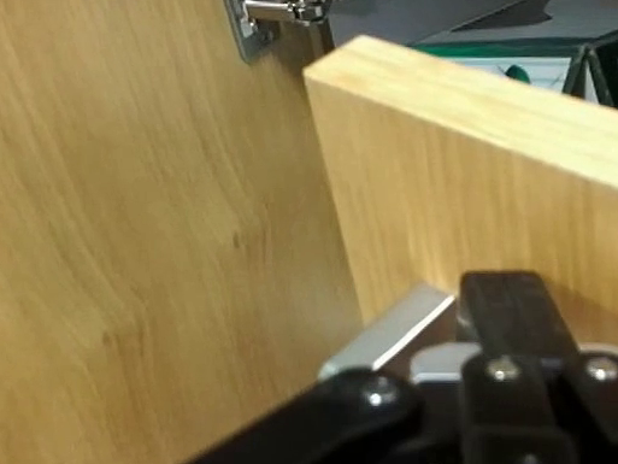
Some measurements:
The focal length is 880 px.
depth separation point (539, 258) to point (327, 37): 33.1 cm.
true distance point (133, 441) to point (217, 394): 6.3 cm.
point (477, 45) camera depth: 36.9 cm.
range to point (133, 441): 50.8 cm.
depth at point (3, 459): 44.6 cm.
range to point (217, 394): 54.8 cm.
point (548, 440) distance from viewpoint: 10.2 cm.
